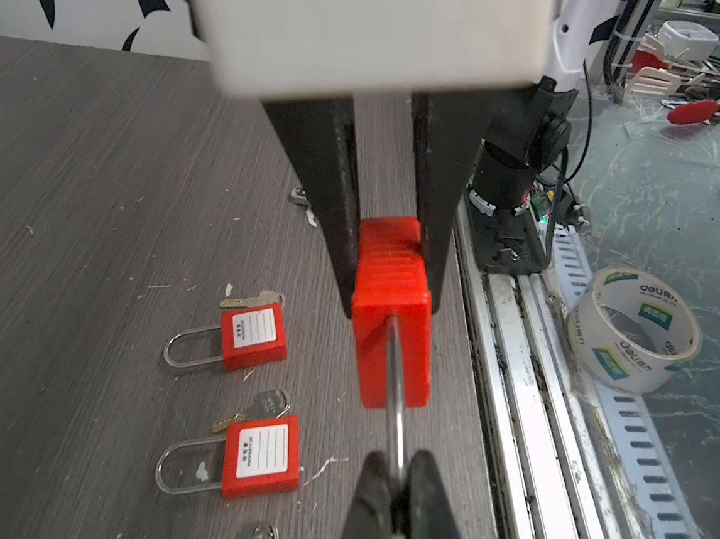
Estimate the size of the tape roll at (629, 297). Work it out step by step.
True size ≈ 9.8 cm
Edge pixels: (597, 376), (668, 286)
Size in pixels = √((668 - 597)² + (376 - 286)²) = 115 px
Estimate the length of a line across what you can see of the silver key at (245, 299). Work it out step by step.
True size ≈ 5.2 cm
Edge pixels: (220, 302), (283, 296)
Size in pixels = √((283 - 220)² + (302 - 296)²) = 63 px
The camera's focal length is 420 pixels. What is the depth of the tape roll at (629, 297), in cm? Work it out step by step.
Depth = focal length × true size / size in pixels = 420 × 9.8 / 115 = 35.8 cm
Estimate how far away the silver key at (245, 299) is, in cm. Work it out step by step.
Depth = focal length × true size / size in pixels = 420 × 5.2 / 63 = 34.7 cm
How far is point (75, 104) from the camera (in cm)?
50.9
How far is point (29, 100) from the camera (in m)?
0.50
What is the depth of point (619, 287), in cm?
37.8
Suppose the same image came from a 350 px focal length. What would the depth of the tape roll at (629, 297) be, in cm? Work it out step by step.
Depth = focal length × true size / size in pixels = 350 × 9.8 / 115 = 29.8 cm
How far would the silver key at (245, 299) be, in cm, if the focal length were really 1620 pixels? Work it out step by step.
Depth = focal length × true size / size in pixels = 1620 × 5.2 / 63 = 133.7 cm
